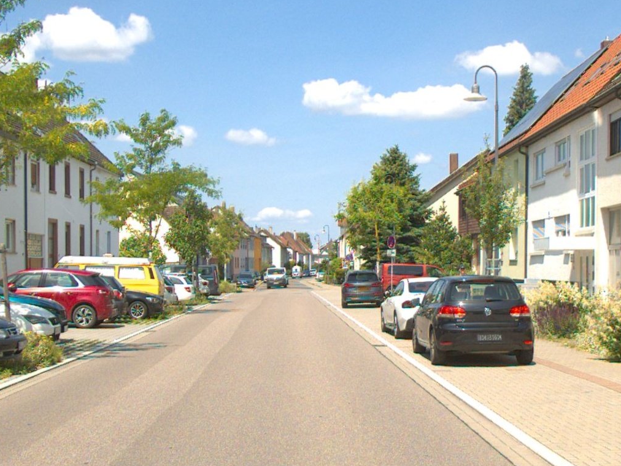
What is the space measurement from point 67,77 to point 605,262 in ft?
65.0

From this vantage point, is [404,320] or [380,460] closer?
[380,460]

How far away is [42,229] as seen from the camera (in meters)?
47.8

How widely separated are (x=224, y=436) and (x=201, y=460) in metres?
1.14

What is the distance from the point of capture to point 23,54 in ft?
60.1

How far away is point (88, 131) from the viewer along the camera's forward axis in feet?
63.8

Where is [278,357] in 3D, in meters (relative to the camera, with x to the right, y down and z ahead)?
(-0.59, 2.22, 18.44)

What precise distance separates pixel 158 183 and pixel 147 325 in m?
8.84

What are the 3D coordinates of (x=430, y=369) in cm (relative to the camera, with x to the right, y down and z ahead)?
(195, 211, 1605)

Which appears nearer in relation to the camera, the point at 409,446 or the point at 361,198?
the point at 409,446

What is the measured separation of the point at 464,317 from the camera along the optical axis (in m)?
16.4

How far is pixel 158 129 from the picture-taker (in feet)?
127

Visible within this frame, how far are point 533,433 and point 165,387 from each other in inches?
220

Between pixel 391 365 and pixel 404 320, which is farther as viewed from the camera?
pixel 404 320

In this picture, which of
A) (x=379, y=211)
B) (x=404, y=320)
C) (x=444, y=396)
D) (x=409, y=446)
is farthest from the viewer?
(x=379, y=211)

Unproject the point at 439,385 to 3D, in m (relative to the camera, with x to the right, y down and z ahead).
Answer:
(1.80, 2.04, 13.78)

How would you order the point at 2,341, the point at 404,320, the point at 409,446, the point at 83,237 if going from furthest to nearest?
the point at 83,237 > the point at 404,320 > the point at 2,341 > the point at 409,446

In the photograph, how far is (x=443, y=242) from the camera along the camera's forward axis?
198 ft

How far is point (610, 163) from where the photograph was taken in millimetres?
31161

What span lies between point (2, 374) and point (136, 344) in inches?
286

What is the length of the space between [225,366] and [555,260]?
24250 mm

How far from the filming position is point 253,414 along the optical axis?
1083 centimetres

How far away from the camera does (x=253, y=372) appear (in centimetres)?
1535
